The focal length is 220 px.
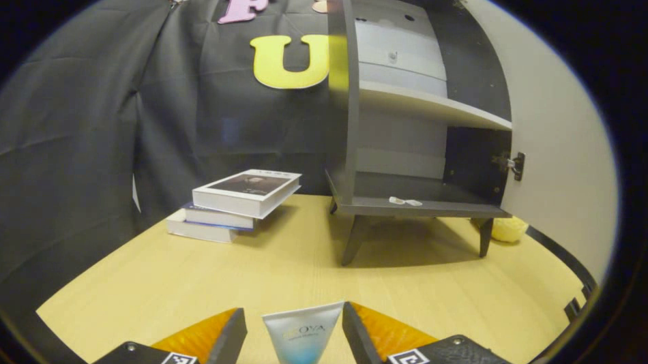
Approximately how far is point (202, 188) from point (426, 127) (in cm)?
63.7

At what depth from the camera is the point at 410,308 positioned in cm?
26.3

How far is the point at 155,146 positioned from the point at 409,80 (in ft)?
3.23

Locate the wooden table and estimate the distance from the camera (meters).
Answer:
[177,276], 0.273 meters

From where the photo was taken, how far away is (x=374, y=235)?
20.06 inches

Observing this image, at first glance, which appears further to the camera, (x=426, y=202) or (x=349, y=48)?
(x=426, y=202)

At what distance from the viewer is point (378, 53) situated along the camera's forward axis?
54.6cm

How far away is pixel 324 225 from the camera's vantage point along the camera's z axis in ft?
1.80

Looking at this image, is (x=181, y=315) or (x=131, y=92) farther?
(x=131, y=92)

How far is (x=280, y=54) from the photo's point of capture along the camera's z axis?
0.71 metres

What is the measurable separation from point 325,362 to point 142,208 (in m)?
1.02

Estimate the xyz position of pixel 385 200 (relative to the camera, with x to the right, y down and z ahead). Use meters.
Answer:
(0.105, 0.034, 0.360)

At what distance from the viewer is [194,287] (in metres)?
0.26

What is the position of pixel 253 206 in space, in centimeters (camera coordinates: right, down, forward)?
(-12.8, 5.0, 37.8)

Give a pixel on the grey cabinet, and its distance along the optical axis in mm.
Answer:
(402, 127), 592 mm

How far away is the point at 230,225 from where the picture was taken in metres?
0.40

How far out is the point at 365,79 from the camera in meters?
0.56

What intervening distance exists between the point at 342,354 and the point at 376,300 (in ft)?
0.40

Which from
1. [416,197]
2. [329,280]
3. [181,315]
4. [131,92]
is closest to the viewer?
[181,315]
